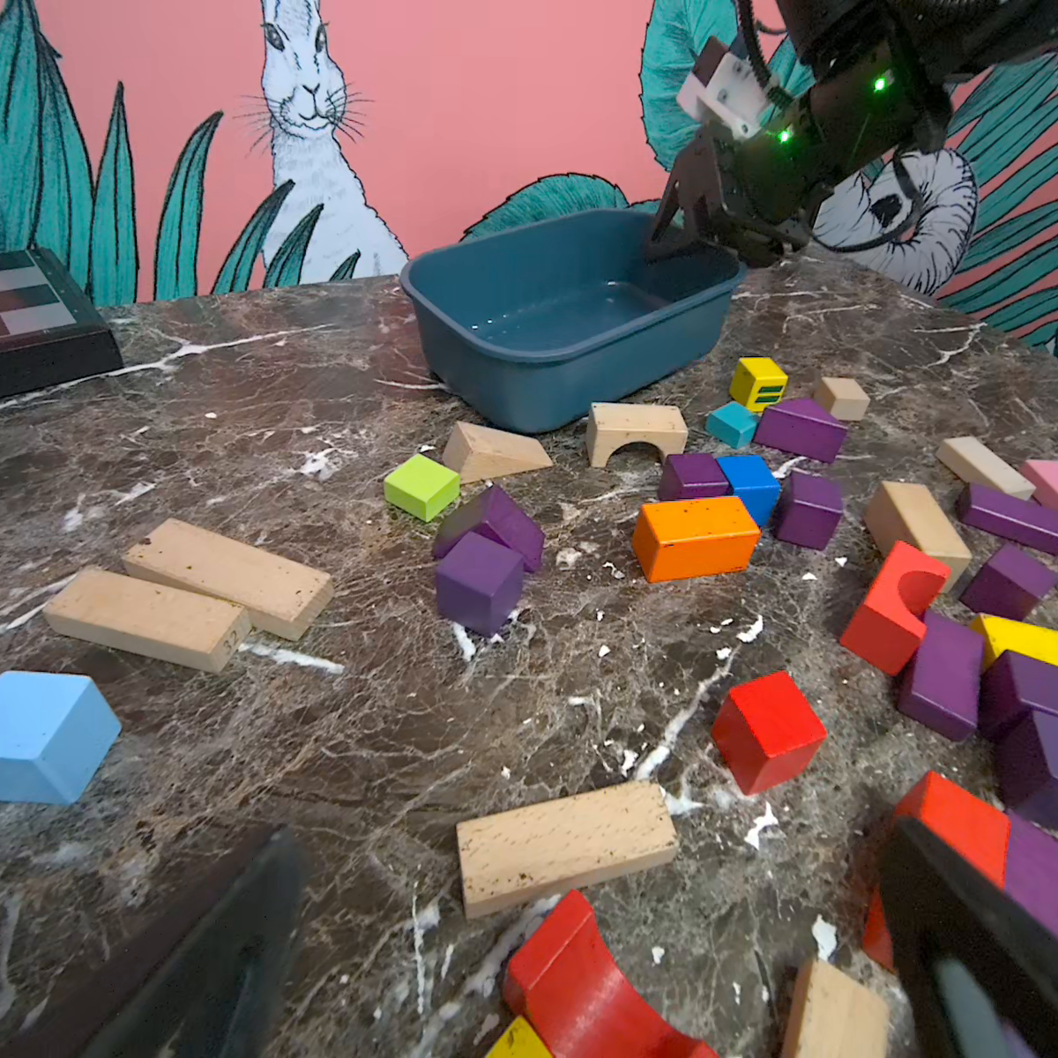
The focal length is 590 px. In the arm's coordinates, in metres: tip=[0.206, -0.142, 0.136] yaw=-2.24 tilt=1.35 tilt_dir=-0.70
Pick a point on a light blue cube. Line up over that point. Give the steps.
Light blue cube: pixel (29, 747)
Going straight down, the gripper lands at: (538, 1027)
Offset right in the image: about -0.165 m
Offset up in the image: about 0.060 m
Image right, in the arm's axes = (cos(yaw), sin(yaw)) = (cos(-2.24), sin(-2.24)) = (-0.620, -0.784)
Image up, in the arm's axes = (-sin(yaw), cos(yaw)) = (0.784, -0.620)
Move = offset right * image right + offset up * image up = -0.165 * (-0.620, -0.784) + 0.060 * (0.784, -0.620) = (0.149, 0.092) m
Goal = tip + move = (0.206, -0.142) + (0.149, 0.092) = (0.355, -0.050) m
Length of the move = sqrt(0.149^2 + 0.092^2) = 0.175 m
Lined up before the move (within 0.02 m)? 0.175 >= 0.02, so no
